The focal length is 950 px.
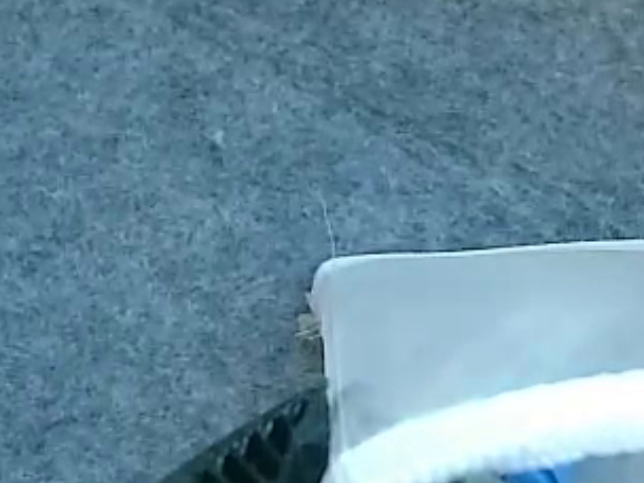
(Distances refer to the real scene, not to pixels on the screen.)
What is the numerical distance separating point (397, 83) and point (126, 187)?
0.08 meters

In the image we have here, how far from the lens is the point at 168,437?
0.24 m

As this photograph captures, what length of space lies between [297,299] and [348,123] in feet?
0.16

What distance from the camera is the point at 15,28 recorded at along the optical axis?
26.1 centimetres

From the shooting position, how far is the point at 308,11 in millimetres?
262

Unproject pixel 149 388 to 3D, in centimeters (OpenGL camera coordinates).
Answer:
(-4.4, -3.7, -24.3)

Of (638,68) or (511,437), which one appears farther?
(638,68)

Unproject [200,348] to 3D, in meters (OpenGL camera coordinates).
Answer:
(-0.031, -0.027, -0.245)

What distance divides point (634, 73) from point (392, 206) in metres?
0.08

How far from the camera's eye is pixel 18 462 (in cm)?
24.0

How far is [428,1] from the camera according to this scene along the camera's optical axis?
0.26m

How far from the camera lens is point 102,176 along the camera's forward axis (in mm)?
253

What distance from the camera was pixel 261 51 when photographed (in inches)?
10.22

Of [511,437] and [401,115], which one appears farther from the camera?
[401,115]

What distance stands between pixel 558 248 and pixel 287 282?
0.236ft

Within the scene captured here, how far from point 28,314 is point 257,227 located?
0.06 meters

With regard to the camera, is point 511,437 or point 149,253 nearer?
point 511,437

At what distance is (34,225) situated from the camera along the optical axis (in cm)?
25.1

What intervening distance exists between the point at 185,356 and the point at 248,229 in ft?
0.12

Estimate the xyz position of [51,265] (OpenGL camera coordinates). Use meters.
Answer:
(-0.069, -0.006, -0.249)

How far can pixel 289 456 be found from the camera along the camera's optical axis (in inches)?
5.11
